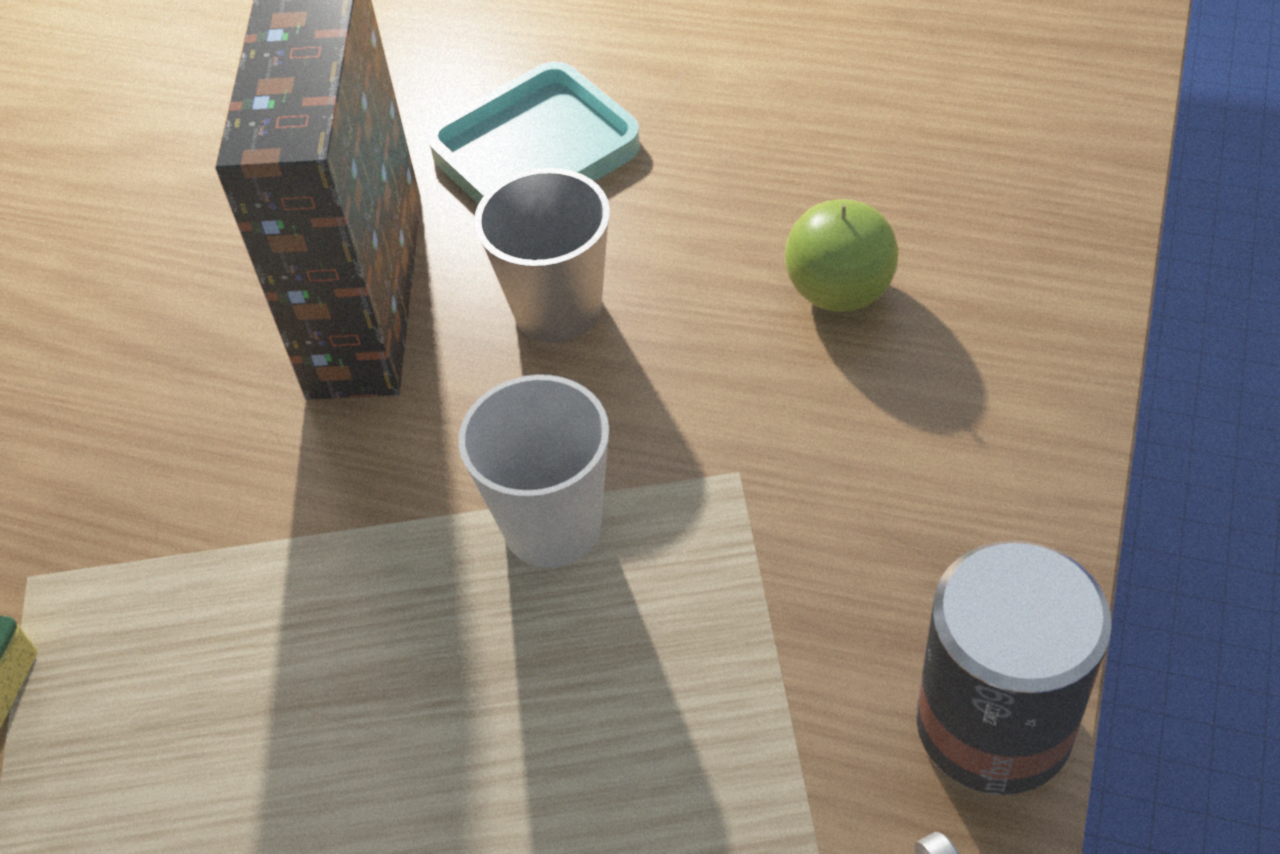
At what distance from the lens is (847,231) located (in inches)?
34.15

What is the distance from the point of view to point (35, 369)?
92.7 centimetres

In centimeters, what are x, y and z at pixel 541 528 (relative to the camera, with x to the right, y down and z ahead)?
(-4.9, 5.1, 77.6)

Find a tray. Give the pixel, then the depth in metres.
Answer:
(534,131), 1.018 metres

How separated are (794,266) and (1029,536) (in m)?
0.20

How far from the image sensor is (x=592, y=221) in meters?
0.89

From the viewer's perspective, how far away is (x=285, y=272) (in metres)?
0.81

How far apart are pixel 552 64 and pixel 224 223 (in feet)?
0.79

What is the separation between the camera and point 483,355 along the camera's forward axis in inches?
35.78

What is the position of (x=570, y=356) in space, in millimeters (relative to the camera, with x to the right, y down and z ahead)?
(-40, -41, 904)

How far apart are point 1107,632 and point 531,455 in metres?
0.32

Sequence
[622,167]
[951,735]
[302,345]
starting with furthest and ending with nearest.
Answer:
1. [622,167]
2. [302,345]
3. [951,735]

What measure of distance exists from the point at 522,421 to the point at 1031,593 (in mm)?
279

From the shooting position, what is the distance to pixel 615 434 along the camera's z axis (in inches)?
34.13

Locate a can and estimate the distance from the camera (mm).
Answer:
[1010, 665], 642 mm

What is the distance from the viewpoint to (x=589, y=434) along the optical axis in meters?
0.80

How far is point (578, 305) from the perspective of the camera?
0.89 m

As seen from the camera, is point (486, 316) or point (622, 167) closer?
point (486, 316)
